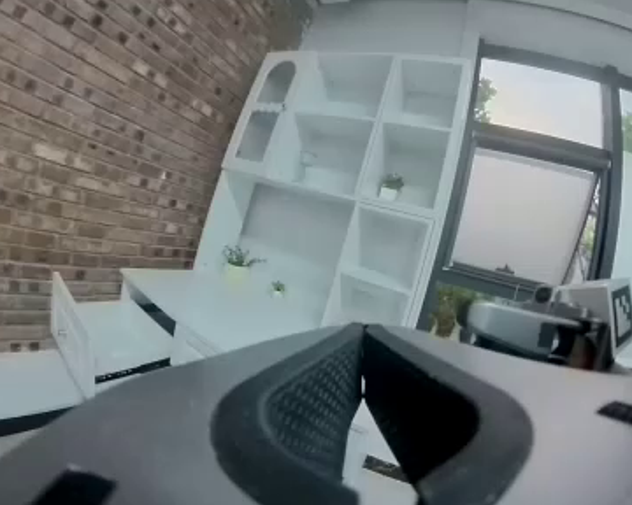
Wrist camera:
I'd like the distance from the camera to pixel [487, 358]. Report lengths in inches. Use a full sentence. The camera is separated from pixel [487, 358] by 3.0 inches.
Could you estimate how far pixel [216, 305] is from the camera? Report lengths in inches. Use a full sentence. Seen from the camera, pixel [216, 305] lies at a depth of 38.4 inches.
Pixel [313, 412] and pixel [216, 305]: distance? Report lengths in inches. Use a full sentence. Pixel [216, 305] lies at a distance from pixel [313, 412] of about 38.2 inches.
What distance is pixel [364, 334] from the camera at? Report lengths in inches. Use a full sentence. The distance from the camera to pixel [364, 334] is 4.3 inches.
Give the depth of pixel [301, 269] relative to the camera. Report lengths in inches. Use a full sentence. The depth of pixel [301, 269] is 52.1 inches.
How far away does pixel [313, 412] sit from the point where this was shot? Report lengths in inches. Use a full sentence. Relative to the camera, pixel [313, 412] sits at a depth of 3.3 inches.
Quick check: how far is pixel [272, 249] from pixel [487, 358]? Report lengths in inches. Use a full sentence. From pixel [272, 249] to pixel [487, 358] it is 53.3 inches.
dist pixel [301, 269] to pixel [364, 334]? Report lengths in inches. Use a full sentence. The actual distance between pixel [301, 269] and pixel [364, 334] is close to 47.9 inches.
